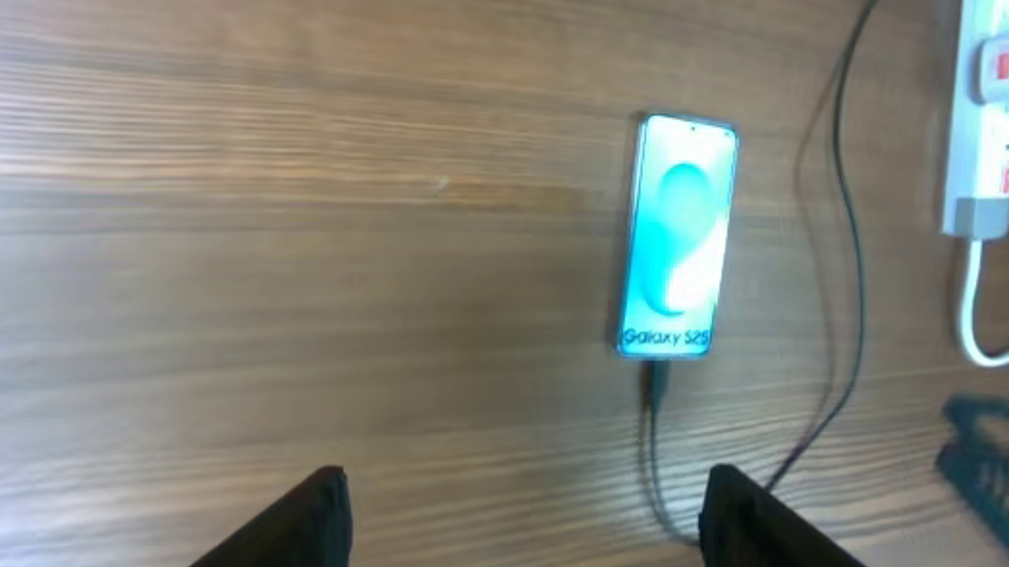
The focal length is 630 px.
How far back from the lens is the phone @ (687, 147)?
About 375 millimeters.
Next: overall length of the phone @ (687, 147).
About 145 millimeters.
